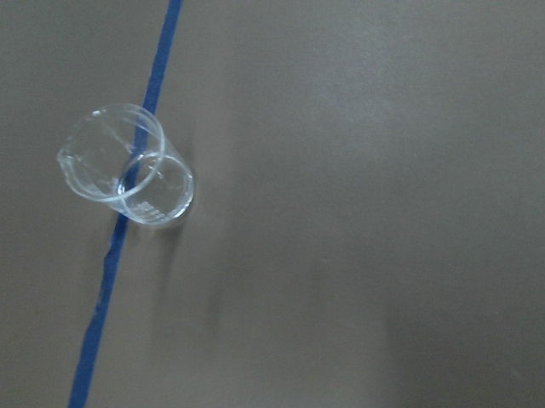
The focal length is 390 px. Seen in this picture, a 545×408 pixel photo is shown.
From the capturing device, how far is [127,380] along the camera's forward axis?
0.697 ft

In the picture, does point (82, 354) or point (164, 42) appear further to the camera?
point (164, 42)

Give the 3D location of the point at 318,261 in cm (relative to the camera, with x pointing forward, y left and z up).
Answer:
(22.1, -2.5, -3.3)

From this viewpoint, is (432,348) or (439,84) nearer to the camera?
(432,348)

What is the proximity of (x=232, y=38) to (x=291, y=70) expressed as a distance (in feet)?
0.163

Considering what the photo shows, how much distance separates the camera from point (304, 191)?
0.234 metres

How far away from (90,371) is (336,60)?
23.7 centimetres

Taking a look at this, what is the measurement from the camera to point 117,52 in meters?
0.278

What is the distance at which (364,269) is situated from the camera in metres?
0.217

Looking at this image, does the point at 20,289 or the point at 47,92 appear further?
the point at 47,92

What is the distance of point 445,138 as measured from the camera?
0.234 m

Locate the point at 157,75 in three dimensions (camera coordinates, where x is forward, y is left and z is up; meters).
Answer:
(0.269, 0.079, 0.087)

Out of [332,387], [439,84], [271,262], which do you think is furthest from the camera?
[439,84]

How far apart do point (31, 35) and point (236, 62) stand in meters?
0.160

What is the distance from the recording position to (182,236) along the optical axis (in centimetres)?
23.3

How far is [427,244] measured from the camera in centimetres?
21.7

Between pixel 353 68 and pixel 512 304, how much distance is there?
0.166 m

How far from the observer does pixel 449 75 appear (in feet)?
0.808

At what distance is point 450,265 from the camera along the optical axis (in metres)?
0.213

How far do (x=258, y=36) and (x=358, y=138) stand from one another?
3.99 inches

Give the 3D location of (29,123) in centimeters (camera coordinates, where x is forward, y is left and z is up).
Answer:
(26.8, 16.7, 5.4)

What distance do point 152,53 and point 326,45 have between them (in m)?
0.120

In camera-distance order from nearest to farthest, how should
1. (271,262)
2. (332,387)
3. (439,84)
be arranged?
(332,387) < (271,262) < (439,84)
